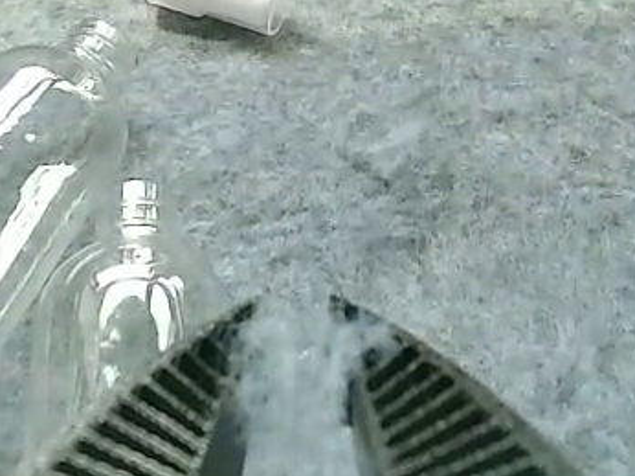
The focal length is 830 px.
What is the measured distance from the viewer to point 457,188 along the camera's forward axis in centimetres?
22.9

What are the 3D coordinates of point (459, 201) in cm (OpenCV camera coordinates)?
(3.9, -1.0, 22.6)

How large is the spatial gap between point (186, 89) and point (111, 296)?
8.9 cm

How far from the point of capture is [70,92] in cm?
20.2

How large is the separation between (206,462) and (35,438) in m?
0.10

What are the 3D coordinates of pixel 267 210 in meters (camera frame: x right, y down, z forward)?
(-0.014, -0.007, 0.223)

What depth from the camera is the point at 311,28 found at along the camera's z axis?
26.0 centimetres

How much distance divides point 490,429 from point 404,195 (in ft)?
0.44

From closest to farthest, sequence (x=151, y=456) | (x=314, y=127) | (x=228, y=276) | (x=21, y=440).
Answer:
(x=151, y=456)
(x=21, y=440)
(x=228, y=276)
(x=314, y=127)

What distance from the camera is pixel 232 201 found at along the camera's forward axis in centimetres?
22.4

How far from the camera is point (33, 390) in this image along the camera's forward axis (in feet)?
0.64

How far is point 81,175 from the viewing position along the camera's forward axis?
222 millimetres

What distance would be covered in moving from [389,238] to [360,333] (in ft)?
0.33

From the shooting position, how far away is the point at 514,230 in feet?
0.73

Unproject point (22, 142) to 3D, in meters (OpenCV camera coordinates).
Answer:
(-0.068, -0.022, 0.191)

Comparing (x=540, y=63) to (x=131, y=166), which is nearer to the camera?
(x=131, y=166)

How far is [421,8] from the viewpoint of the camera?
26.6 cm

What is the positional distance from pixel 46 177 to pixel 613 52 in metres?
0.17

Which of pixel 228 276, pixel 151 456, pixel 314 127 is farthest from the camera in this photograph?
pixel 314 127

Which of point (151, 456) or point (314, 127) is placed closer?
point (151, 456)

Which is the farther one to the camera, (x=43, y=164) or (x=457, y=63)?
(x=457, y=63)

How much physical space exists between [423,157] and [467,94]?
0.03 meters

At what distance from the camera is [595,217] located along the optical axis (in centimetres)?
22.5
